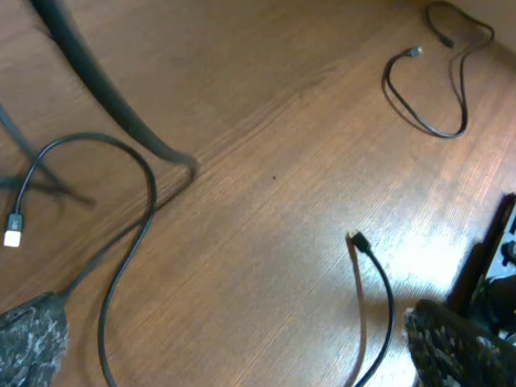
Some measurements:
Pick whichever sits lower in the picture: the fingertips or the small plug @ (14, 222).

the fingertips

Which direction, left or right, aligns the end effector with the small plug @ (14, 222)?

left

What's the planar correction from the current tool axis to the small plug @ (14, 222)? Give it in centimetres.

left 22.5 cm, down 11.1 cm

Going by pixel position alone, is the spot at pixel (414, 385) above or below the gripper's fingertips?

below

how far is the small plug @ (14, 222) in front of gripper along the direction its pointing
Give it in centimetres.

22.7 cm

